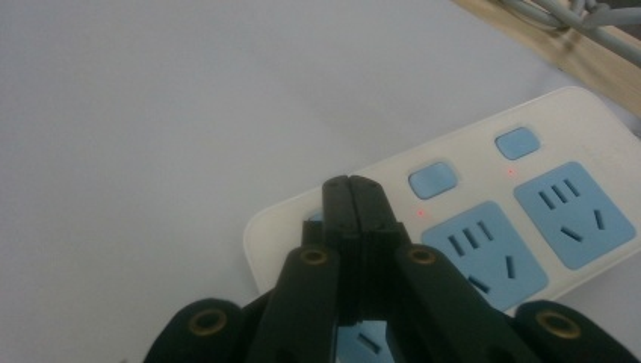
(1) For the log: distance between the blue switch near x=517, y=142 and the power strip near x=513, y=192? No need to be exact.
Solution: It's about 1 in.
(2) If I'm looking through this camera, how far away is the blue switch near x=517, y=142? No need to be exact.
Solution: Close to 5 in.
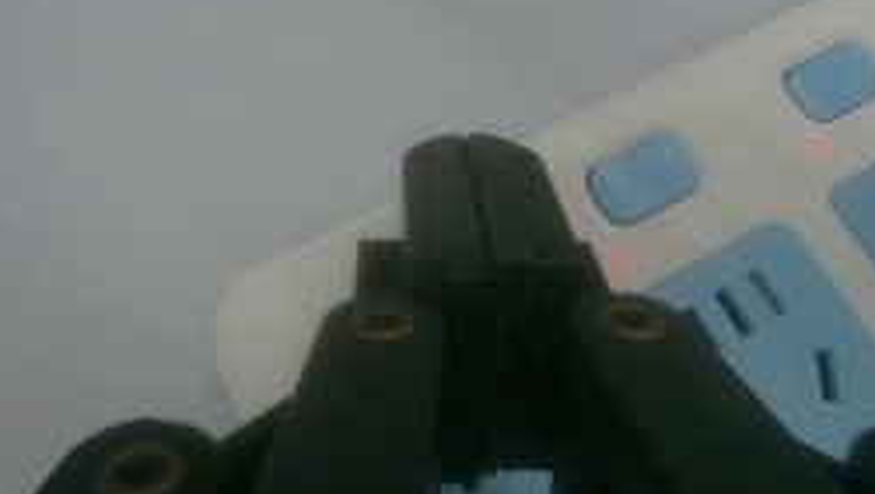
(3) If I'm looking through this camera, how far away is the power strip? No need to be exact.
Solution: Close to 5 in.
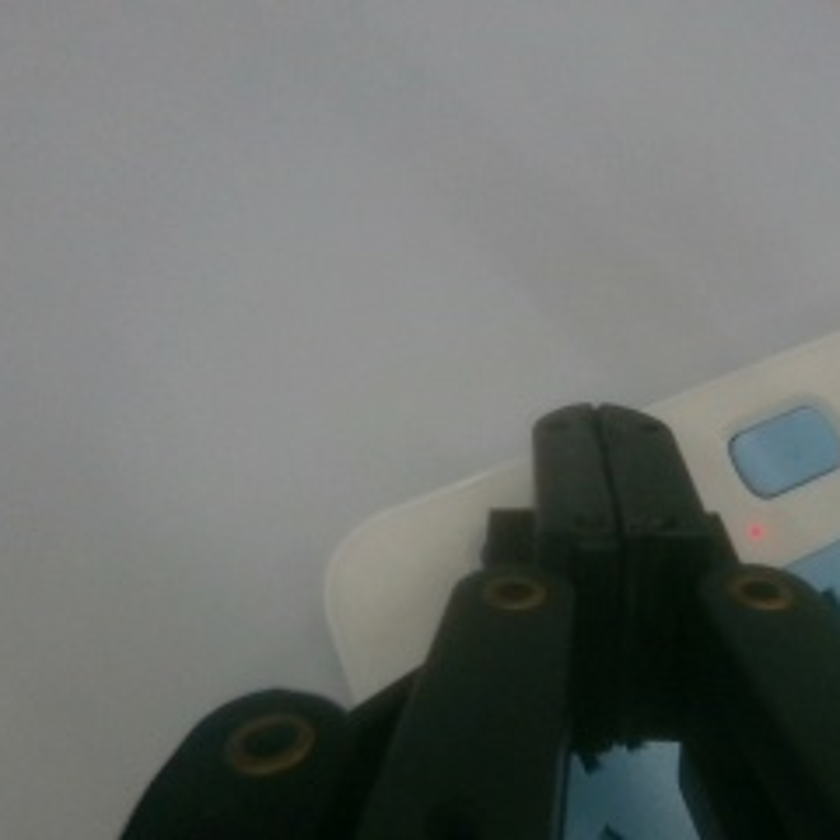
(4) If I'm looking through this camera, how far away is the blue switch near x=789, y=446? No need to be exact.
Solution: Close to 5 in.
